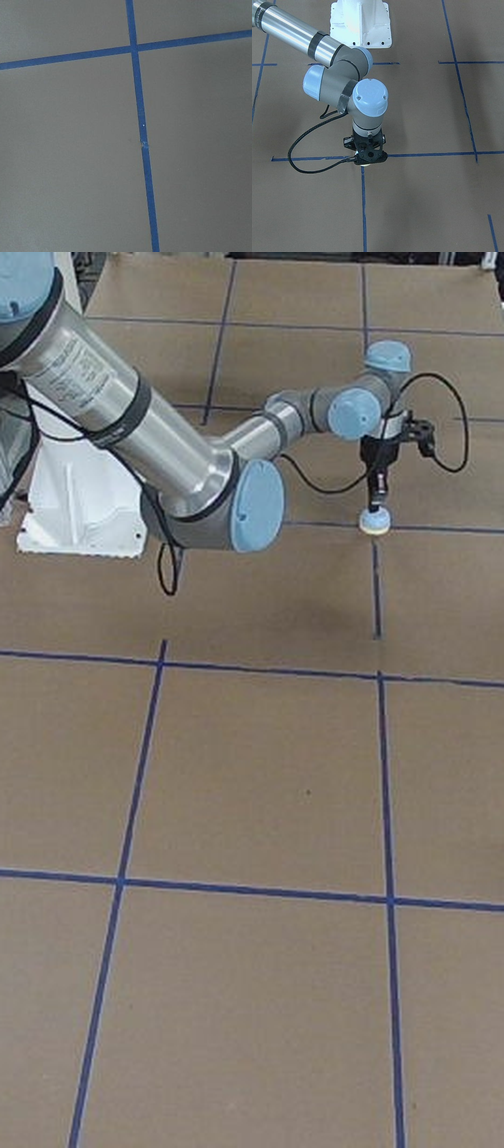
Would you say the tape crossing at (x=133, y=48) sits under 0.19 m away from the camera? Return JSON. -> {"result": false}
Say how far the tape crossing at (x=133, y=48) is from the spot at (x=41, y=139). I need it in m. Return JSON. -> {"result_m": 0.186}
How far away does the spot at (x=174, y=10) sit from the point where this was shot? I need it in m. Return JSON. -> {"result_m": 0.345}
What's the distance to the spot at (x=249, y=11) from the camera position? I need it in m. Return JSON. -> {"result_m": 0.343}
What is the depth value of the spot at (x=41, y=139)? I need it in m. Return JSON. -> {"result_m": 0.353}
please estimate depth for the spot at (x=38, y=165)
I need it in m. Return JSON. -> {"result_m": 0.354}
